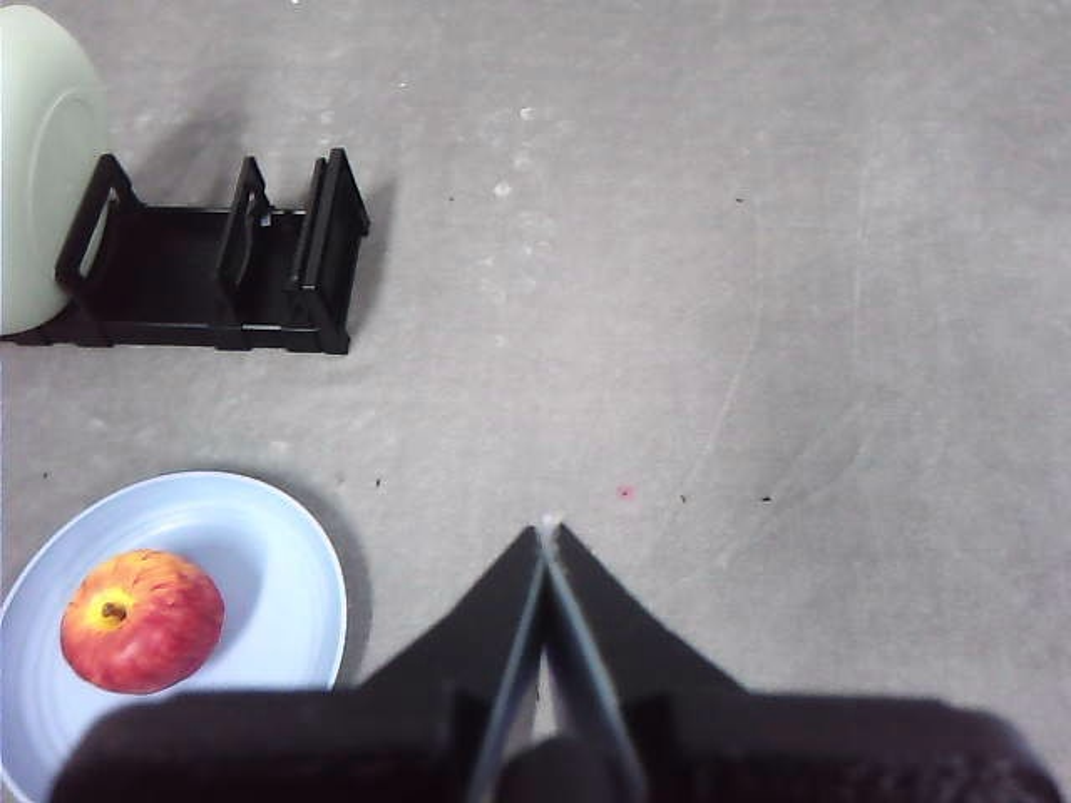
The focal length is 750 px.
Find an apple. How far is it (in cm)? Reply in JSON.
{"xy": [143, 618], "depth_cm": 38.1}
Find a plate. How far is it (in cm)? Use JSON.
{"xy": [270, 559], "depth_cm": 46.5}
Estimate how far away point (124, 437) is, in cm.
50.6
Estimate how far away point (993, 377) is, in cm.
52.0
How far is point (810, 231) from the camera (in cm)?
57.8
